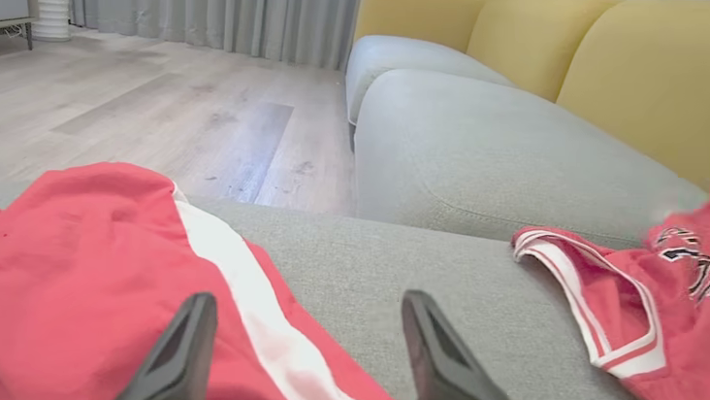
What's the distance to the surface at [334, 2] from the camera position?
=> I'd say 137 in.
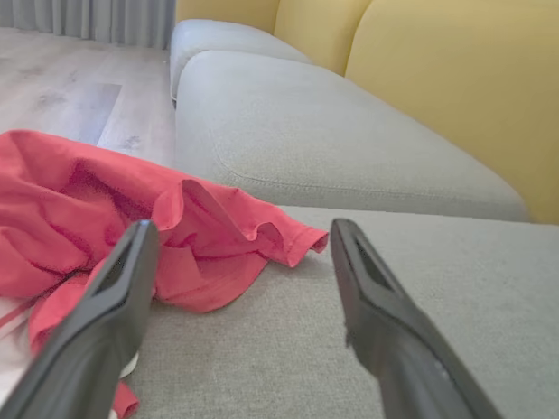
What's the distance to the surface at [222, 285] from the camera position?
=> I'd say 12 in.
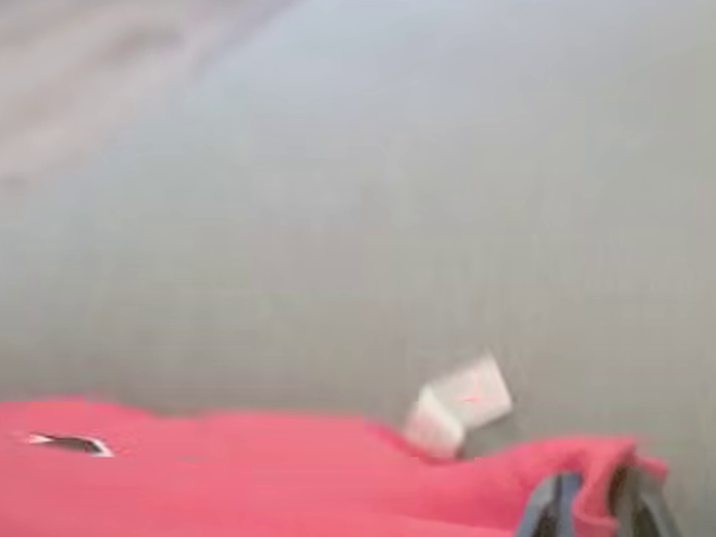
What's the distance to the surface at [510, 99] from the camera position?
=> I'd say 27 in.
